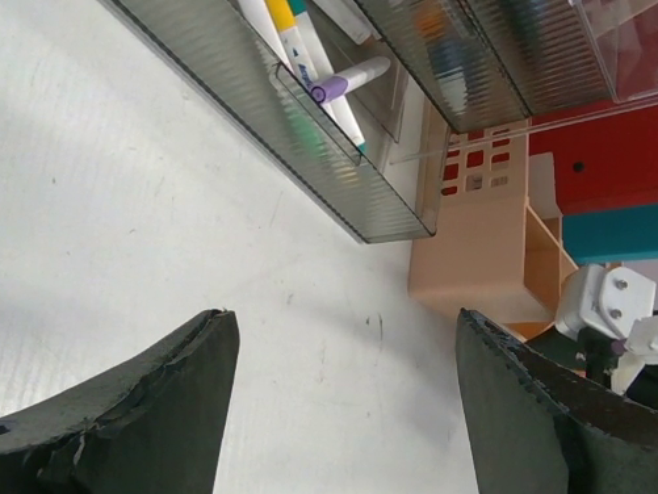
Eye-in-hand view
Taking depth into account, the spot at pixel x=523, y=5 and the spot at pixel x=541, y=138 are 17.5 centimetres apart.
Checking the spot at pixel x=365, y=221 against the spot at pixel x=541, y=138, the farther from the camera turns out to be the spot at pixel x=541, y=138.
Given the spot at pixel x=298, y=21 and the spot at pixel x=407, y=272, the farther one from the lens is the spot at pixel x=407, y=272.
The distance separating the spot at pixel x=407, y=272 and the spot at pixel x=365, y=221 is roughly 9.1 centimetres.
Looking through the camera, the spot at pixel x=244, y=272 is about 30.1 centimetres away.
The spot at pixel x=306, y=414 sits 32.5 centimetres from the camera.
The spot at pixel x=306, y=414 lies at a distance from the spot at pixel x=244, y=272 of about 9.0 centimetres.
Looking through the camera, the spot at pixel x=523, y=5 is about 28.3 centimetres away.
